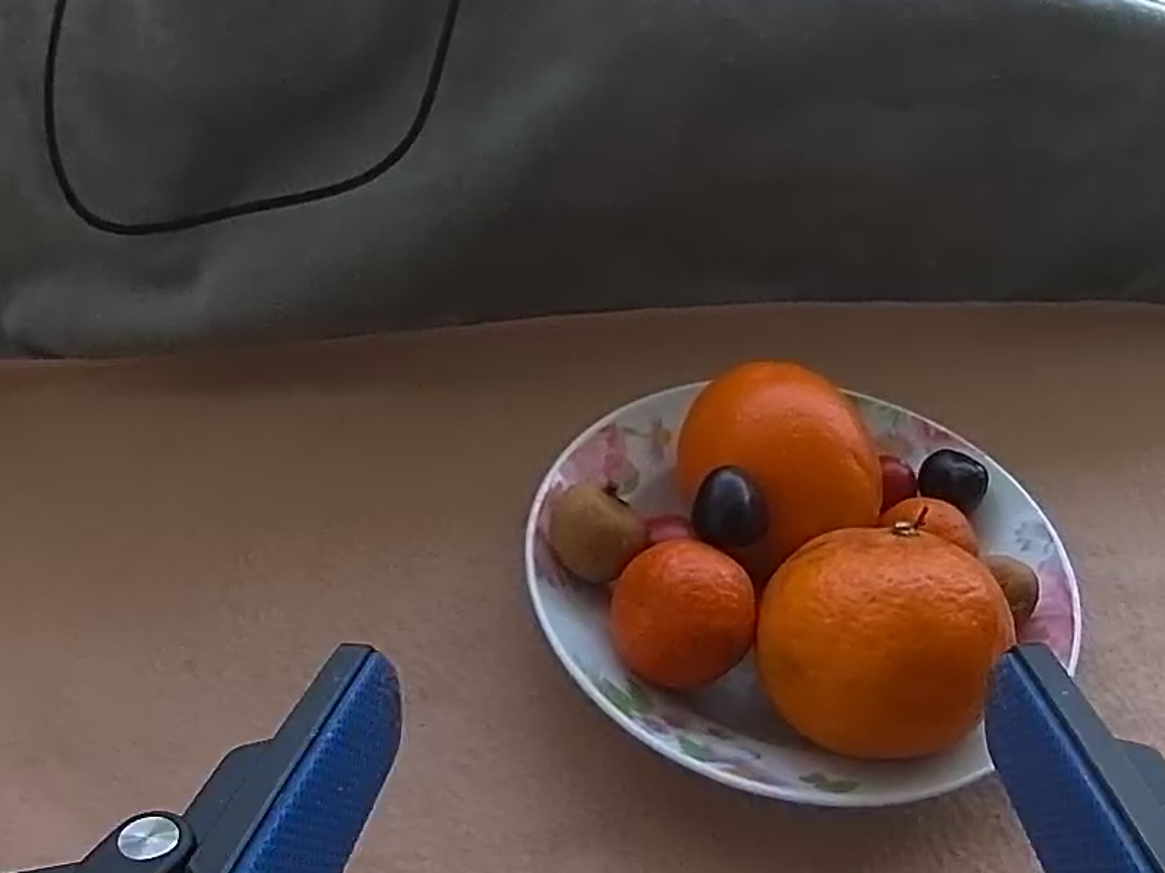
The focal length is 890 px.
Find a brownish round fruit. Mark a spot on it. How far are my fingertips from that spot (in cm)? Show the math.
Where the fingertips would meet: pixel (691, 645), depth ≈ 13.1 cm
Brownish round fruit: pixel (596, 530), depth ≈ 25.2 cm
Forward = object depth - fingertip depth = 25.2 - 13.1 = 12.1 cm
Right of the fingertips ≈ -2.7 cm
Down from the fingertips ≈ -0.2 cm
Straight-line distance = sqrt(forward^2 + right^2 + down^2) = sqrt(12.1^2 + (-2.7)^2 + (-0.2)^2) = 12.4 cm
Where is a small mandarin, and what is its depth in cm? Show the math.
Position in the image: (683, 613)
Edge pixels: (684, 538), (684, 691)
Apparent size = 691 - 538 = 153 px
Real size ≈ 4.2 cm
Depth = focal length * real size / apparent size = 890 * 4.2 / 153 = 24.4 cm
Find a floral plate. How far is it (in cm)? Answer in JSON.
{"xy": [1044, 544], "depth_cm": 28.9}
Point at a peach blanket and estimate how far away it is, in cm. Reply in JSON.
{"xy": [163, 556], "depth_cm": 26.9}
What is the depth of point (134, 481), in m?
0.293
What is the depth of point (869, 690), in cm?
20.7
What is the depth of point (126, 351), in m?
0.328
